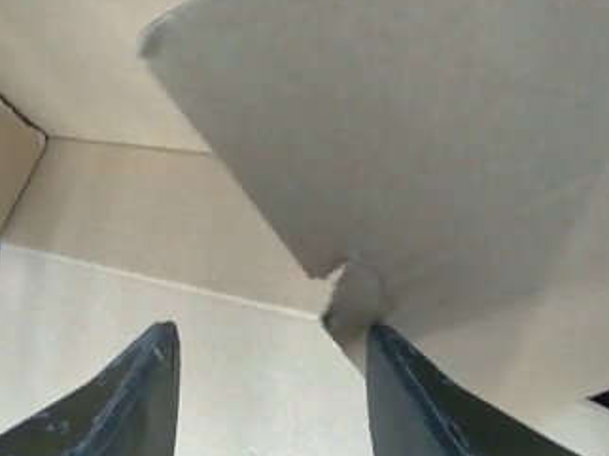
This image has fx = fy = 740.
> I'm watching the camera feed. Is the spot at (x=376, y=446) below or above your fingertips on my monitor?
Below.
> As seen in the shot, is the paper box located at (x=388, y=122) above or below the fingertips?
Above.
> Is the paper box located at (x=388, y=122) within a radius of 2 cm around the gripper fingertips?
No.
